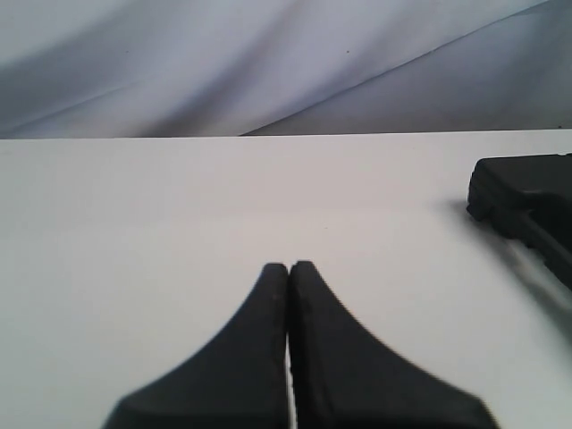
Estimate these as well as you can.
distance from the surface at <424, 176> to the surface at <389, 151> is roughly 9 cm
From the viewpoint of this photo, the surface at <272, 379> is 6 cm away.
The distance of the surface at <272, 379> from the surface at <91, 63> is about 96 cm.
